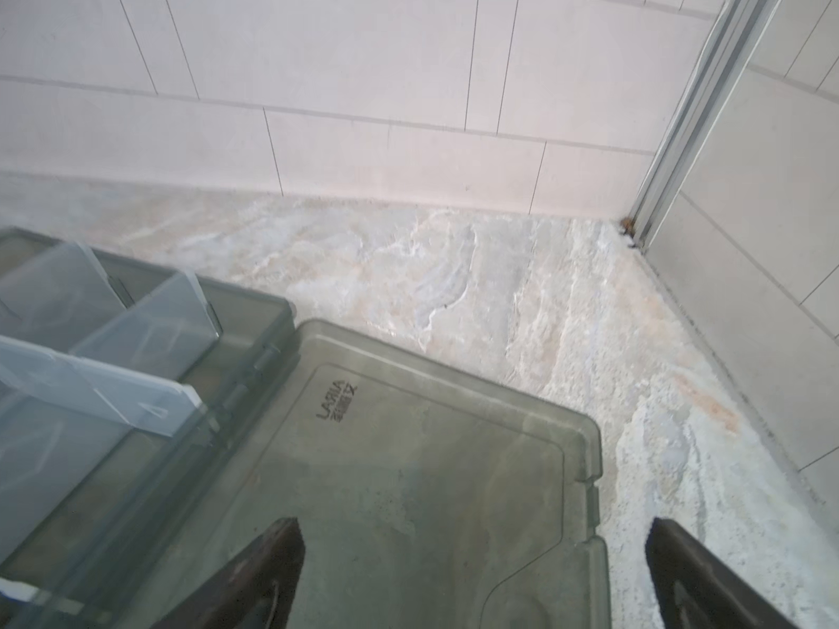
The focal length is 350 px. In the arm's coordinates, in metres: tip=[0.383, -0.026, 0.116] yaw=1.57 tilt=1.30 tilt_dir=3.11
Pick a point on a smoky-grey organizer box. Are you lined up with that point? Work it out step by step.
Smoky-grey organizer box: pixel (431, 472)
Spot straight below the gripper: (442, 628)
Gap right in the picture ≈ -0.010 m
Gap up in the picture ≈ 0.069 m
Picture right, in the arm's axes = (cos(yaw), sin(yaw)) = (cos(1.57), sin(1.57)) = (0.001, 1.000)
Picture up, in the arm's axes = (-sin(yaw), cos(yaw)) = (-1.000, 0.001)
Move = gap right × picture right + gap up × picture up = -0.010 × (0.001, 1.000) + 0.069 × (-1.000, 0.001) = (-0.069, -0.010) m
Target = tip + move = (0.383, -0.026) + (-0.069, -0.010) = (0.314, -0.036) m
Distance to move = √((-0.069)² + (-0.010)²) = 0.070 m
Lined up (within 0.02 m)? 0.070 ≥ 0.02, so no
